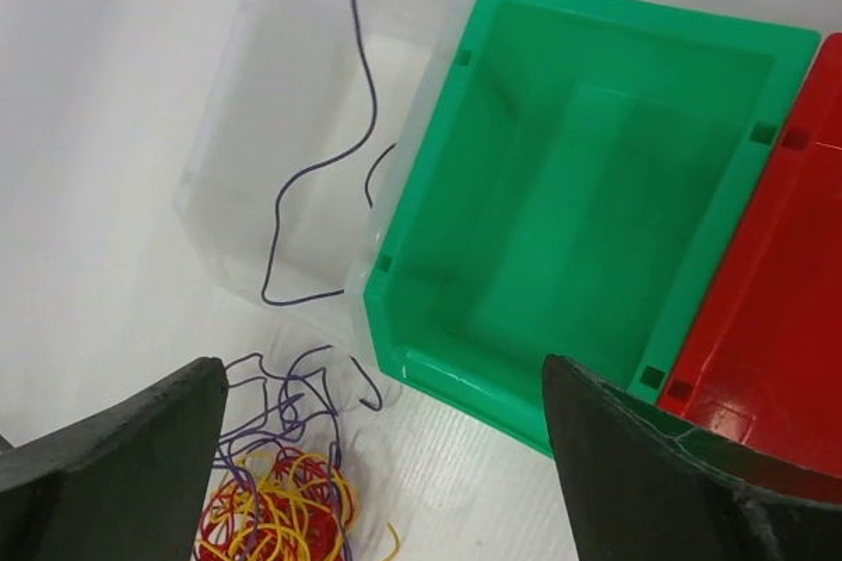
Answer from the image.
Does the green box located at (613, 107) measure wider than 60 millimetres across?
yep

Guess the length of the green box located at (613, 107).
181 millimetres

what is distance of the red box located at (827, 372) to the camera
249 millimetres

Tell me how far into the scene the green box located at (613, 107) sits, measured from the camera.
289 millimetres

